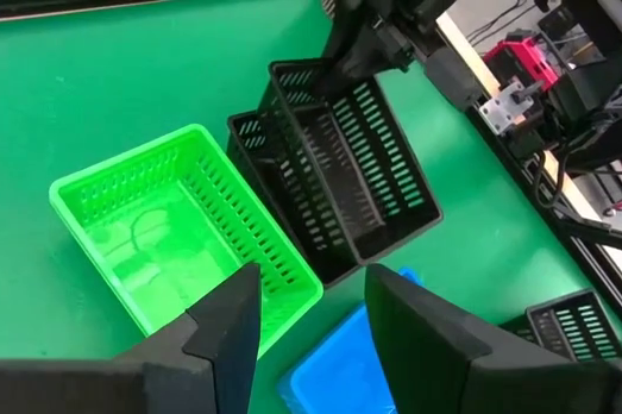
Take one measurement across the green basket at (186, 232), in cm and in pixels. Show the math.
Actual size ≈ 11.3 cm
Edges: (118, 298), (256, 195)
Apparent size = √((256 − 118)² + (298 − 195)²) = 172 px
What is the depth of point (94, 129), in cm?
30.7
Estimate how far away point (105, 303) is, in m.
0.264
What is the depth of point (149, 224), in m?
0.291
